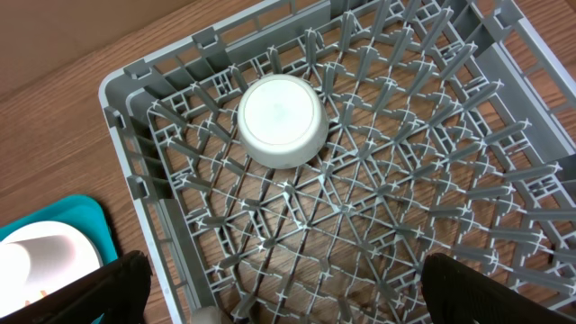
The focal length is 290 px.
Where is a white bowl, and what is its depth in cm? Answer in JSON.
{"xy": [283, 120], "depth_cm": 33.4}
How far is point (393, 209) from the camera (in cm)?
38.2
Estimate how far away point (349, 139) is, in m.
0.41
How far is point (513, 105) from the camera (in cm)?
36.5
